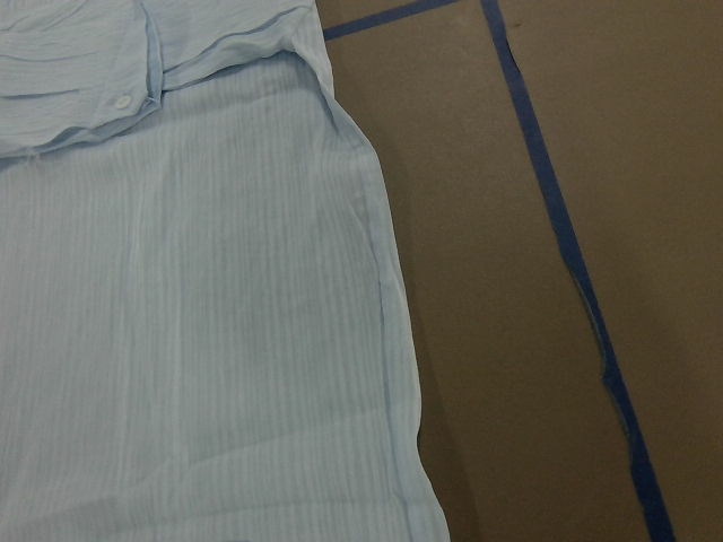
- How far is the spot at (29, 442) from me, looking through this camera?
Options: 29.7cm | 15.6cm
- 29.7cm
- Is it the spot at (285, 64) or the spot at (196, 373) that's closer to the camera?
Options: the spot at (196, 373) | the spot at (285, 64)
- the spot at (196, 373)
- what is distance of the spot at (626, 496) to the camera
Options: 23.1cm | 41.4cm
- 23.1cm
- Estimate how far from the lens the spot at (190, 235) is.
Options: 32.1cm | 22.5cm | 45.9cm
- 32.1cm
